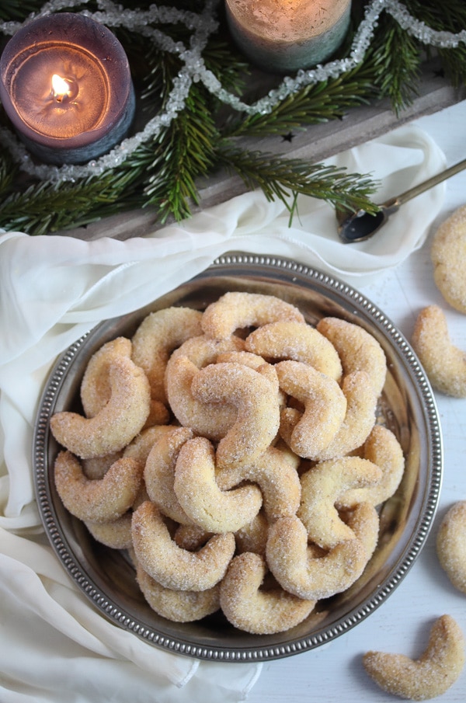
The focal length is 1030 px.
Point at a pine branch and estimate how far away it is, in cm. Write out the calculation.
Location: (298, 179)
Endpoints: (219, 160), (377, 207)
Span in the image = √((377 − 219)² + (207 − 160)²) = 165 px
Actual span ≈ 10.0 cm
Depth = focal length × actual span / span in the image = 1030 × 10.0 / 165 = 62.4 cm
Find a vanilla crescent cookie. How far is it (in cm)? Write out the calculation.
Location: (247, 408)
Endpoints: (224, 363), (256, 457)
Span in the image = √((256 − 224)² + (457 − 363)²) = 99 px
Actual span ≈ 5.6 cm
Depth = focal length × actual span / span in the image = 1030 × 5.6 / 99 = 58.3 cm
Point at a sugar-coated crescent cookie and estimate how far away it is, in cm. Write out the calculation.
Location: (245, 313)
Endpoints: (202, 319), (297, 307)
Span in the image = √((297 − 202)² + (319 − 307)²) = 96 px
Actual span ≈ 5.8 cm
Depth = focal length × actual span / span in the image = 1030 × 5.8 / 96 = 62.2 cm
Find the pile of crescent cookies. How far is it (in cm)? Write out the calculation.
Location: (234, 457)
Endpoints: (57, 413), (377, 513)
Span in the image = √((377 − 57)² + (513 − 413)²) = 335 px
Actual span ≈ 19.7 cm
Depth = focal length × actual span / span in the image = 1030 × 19.7 / 335 = 60.6 cm
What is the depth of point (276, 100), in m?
0.625
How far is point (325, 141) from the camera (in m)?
0.639
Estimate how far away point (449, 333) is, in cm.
67.0
